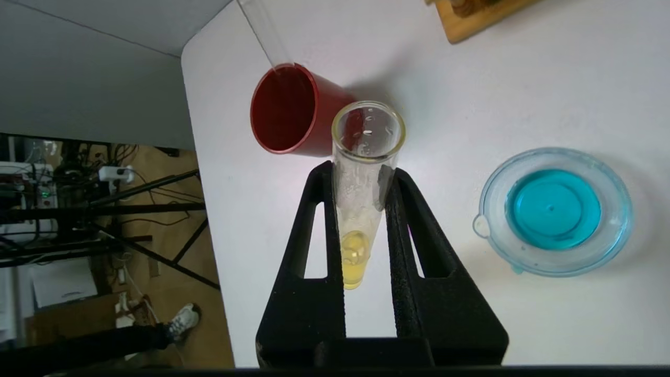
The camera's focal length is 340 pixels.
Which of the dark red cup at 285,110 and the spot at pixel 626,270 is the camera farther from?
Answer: the dark red cup at 285,110
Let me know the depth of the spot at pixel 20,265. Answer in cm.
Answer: 193.9 cm
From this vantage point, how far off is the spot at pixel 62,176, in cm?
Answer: 244.2 cm
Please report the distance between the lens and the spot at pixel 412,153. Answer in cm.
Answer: 33.0 cm
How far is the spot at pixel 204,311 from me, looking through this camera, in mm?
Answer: 1745 mm
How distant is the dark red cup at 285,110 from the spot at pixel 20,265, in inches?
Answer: 95.4 in
